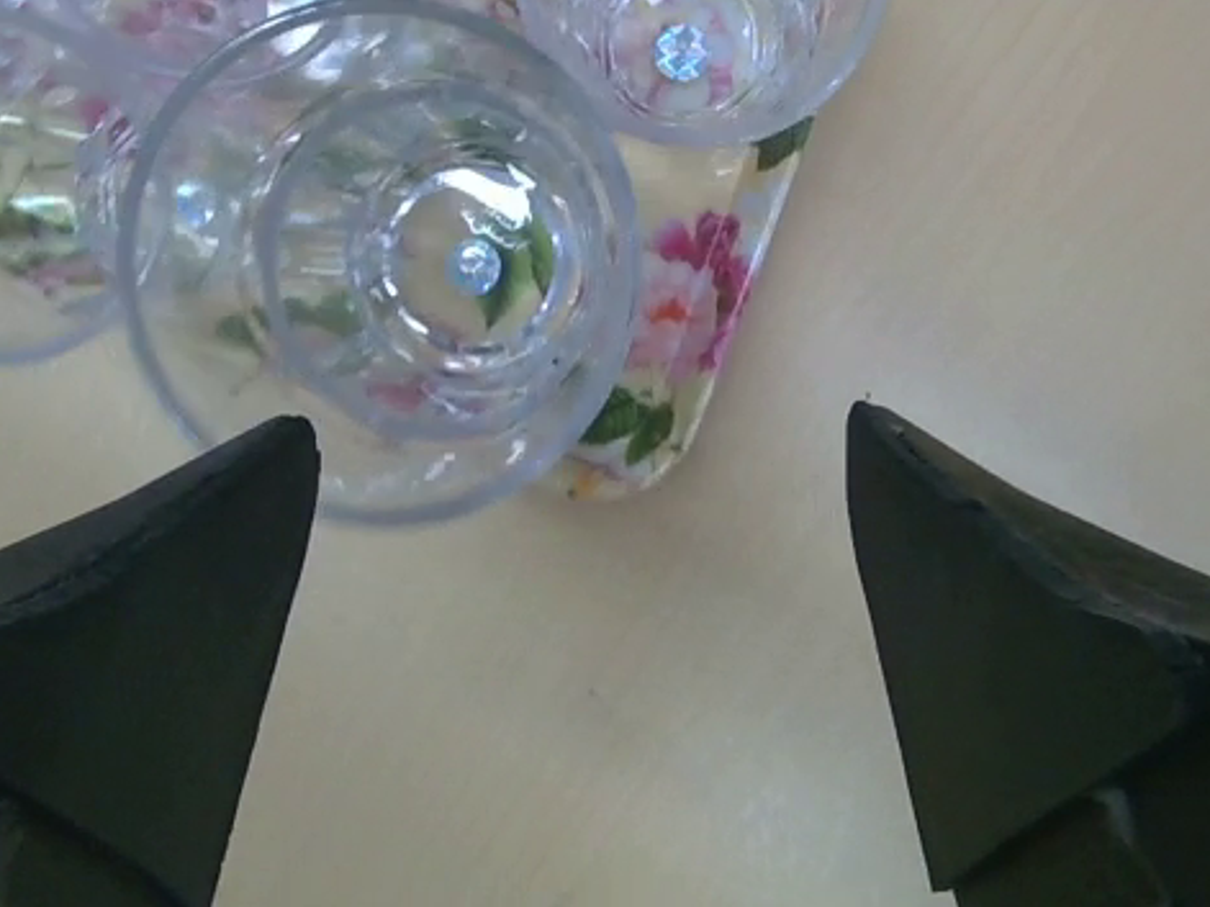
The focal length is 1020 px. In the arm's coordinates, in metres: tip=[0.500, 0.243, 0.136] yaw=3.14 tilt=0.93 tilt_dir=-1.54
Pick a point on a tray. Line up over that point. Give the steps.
Tray: pixel (692, 286)
Going straight down, the gripper lands at: (614, 406)
Offset right in the picture ≈ 0.019 m
Offset up in the picture ≈ 0.029 m
Picture right, in the arm's axes = (cos(yaw), sin(yaw)) = (cos(3.14), sin(3.14)) = (-1.000, 0.002)
Picture up, in the arm's axes = (-sin(yaw), cos(yaw)) = (-0.002, -1.000)
Move = offset right * picture right + offset up * picture up = 0.019 * (-1.000, 0.002) + 0.029 * (-0.002, -1.000) = (-0.019, -0.029) m
Target = tip + move = (0.500, 0.243) + (-0.019, -0.029) = (0.481, 0.214) m
Length of the move = sqrt((-0.019)^2 + (-0.029)^2) = 0.035 m
Lined up before the move (within 0.02 m)? 0.035 >= 0.02, so no
